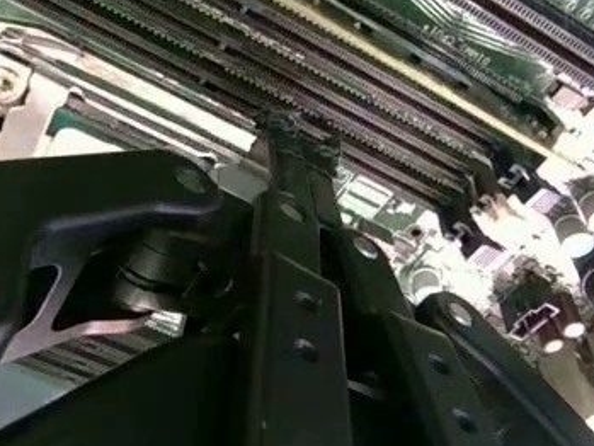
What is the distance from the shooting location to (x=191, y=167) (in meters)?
0.12

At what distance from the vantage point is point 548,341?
20.1cm

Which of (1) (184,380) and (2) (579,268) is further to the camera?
(2) (579,268)

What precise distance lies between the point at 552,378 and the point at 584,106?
0.09 meters

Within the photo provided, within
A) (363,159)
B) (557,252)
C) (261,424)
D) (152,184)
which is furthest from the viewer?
(557,252)

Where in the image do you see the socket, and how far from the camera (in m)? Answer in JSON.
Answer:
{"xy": [36, 84], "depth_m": 0.154}

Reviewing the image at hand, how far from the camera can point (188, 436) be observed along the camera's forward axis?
0.235 ft

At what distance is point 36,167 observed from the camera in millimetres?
94

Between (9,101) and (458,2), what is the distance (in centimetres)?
10.5

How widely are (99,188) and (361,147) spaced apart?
0.09 m

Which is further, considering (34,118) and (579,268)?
(579,268)

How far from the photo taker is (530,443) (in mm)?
101

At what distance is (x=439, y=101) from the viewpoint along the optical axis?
0.16 m

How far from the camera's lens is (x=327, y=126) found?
0.17m

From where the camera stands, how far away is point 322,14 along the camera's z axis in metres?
0.12

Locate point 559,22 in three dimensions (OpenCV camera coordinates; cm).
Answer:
(5.3, -4.1, 14.1)

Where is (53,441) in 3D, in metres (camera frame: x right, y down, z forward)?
(-0.023, 0.021, 0.063)
